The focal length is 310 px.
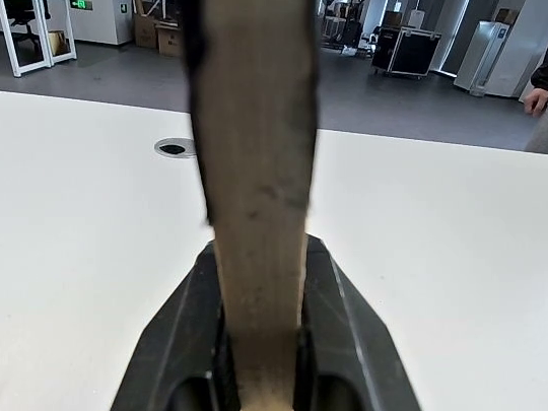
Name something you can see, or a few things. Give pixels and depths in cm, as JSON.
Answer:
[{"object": "short crossbar", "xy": [258, 160], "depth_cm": 5.3}]

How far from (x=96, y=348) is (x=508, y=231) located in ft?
1.22

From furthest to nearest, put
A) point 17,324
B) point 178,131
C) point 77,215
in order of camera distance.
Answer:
point 178,131
point 77,215
point 17,324

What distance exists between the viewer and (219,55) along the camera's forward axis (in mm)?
47

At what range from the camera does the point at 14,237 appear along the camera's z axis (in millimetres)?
214

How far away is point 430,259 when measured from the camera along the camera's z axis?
258 millimetres

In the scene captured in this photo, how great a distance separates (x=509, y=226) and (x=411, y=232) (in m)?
0.12

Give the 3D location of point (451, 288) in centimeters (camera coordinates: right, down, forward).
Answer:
(13.2, 6.2, 23.1)

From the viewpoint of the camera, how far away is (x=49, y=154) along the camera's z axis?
31.7cm

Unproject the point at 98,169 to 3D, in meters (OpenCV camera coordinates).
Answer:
(-0.174, -0.035, 0.306)

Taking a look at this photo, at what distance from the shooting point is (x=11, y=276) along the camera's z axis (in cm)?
18.7

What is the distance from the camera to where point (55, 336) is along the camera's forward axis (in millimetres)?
157

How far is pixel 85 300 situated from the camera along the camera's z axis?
17.8cm

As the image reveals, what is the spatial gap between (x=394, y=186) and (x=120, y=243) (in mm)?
296

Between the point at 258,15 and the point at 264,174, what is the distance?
0.02 metres

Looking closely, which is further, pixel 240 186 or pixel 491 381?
pixel 491 381

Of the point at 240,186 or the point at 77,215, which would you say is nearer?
the point at 240,186

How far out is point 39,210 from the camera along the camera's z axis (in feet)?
0.80
